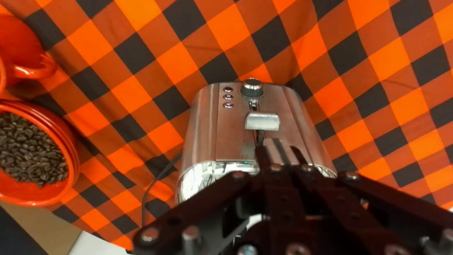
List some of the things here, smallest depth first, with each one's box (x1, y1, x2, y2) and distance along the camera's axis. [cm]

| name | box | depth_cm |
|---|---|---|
| silver toaster | [176, 78, 336, 203] | 27.0 |
| orange mug | [0, 14, 57, 92] | 30.0 |
| checkered tablecloth | [0, 0, 453, 248] | 34.9 |
| coffee bean | [0, 113, 68, 188] | 36.5 |
| orange bowl | [0, 100, 79, 206] | 38.4 |

